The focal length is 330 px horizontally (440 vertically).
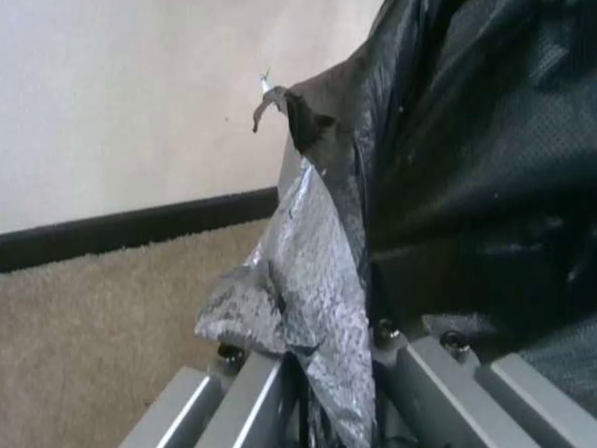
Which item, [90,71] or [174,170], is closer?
[90,71]

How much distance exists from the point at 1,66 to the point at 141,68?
130 millimetres

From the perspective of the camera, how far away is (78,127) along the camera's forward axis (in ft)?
1.30

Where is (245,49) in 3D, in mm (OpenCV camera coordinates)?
(-69, -170, 428)

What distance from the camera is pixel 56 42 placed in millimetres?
338

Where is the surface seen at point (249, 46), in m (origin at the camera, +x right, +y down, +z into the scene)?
(-0.064, -0.173, 0.428)

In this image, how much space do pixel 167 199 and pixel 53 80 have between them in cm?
19.1

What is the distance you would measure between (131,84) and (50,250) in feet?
0.77

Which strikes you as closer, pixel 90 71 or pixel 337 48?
pixel 90 71

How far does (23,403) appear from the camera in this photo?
38.9 centimetres

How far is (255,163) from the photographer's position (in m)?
0.55

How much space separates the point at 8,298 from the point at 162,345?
0.21m

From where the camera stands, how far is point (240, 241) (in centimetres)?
58.2

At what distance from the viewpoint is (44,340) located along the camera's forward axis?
42.9 cm

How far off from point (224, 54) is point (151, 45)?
0.09m

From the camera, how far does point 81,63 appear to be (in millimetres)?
359

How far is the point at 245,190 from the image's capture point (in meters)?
0.57

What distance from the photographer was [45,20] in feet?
1.06

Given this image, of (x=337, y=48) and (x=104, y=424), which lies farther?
(x=337, y=48)

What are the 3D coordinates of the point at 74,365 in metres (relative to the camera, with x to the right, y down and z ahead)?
(-0.293, 0.138, 0.422)

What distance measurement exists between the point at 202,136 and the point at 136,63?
11.6cm
